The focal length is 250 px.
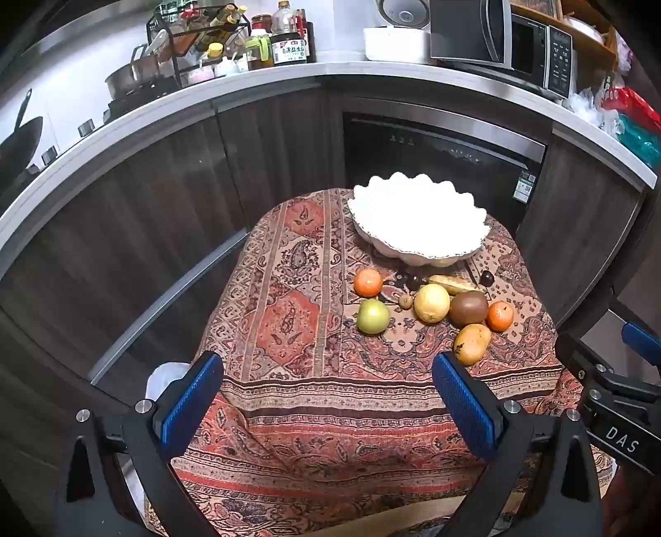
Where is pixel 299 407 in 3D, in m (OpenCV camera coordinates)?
(-0.035, 0.158, 0.290)

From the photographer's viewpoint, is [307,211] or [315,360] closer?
[315,360]

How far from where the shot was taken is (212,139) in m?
0.436

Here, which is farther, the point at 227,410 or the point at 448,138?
the point at 448,138

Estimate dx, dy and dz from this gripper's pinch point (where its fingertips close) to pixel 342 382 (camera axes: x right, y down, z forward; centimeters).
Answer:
(2.0, 9.7, 18.0)

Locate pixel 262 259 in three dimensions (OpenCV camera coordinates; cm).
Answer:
(-12.5, -4.2, 47.8)

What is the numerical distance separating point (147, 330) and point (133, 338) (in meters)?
0.043

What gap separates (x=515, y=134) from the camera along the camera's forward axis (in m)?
0.398

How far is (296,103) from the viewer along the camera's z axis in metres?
0.559

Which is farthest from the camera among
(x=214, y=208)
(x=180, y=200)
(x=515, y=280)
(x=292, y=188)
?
(x=292, y=188)

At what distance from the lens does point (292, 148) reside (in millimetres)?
640

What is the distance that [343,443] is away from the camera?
0.846 feet

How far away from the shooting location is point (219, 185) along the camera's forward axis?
51.0 cm

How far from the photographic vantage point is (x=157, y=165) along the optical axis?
0.365 m

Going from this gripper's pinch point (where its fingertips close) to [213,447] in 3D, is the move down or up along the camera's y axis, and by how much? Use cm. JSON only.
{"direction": "down", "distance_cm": 15.2}

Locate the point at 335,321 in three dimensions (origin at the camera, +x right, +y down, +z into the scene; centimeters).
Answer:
(1.2, 6.0, 37.6)

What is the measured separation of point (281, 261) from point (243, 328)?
0.497 feet

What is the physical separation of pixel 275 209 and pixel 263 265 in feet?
0.648

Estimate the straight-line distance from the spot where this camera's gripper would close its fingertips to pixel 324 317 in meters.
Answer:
0.250

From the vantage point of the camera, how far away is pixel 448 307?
13.16 inches

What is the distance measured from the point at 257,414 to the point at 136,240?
39.9cm

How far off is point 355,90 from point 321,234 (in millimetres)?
467

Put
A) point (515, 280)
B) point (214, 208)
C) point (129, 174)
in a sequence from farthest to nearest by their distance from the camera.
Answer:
point (214, 208), point (515, 280), point (129, 174)

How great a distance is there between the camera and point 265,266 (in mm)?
465

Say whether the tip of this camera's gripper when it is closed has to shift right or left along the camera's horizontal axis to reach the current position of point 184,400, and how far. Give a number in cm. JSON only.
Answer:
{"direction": "left", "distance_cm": 4.9}

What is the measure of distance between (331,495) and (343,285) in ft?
1.051
